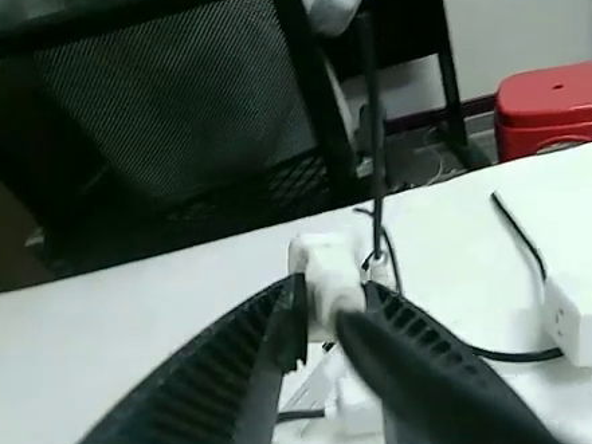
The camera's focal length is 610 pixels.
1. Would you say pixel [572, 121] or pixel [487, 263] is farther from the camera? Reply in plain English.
My answer is pixel [572, 121].
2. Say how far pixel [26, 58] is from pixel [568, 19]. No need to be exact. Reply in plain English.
They're about 1364 mm apart.
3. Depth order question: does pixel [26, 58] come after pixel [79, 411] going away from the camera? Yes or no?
yes
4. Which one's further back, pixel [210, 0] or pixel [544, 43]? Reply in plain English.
Pixel [544, 43], it's more distant.
